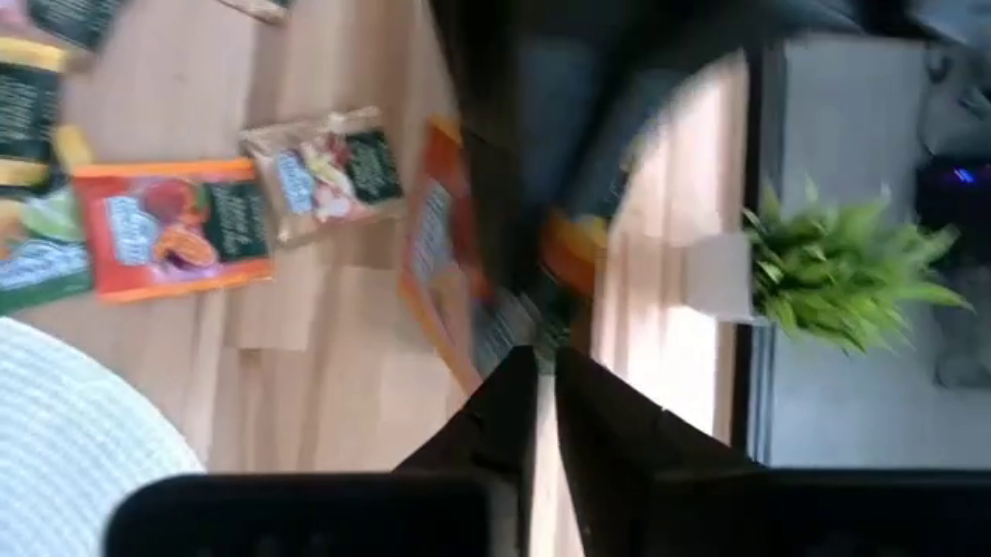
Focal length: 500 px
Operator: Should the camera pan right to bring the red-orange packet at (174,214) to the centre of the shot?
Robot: no
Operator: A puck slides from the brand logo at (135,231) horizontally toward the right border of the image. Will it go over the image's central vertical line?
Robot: yes
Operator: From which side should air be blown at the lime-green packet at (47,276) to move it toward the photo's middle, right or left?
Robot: left
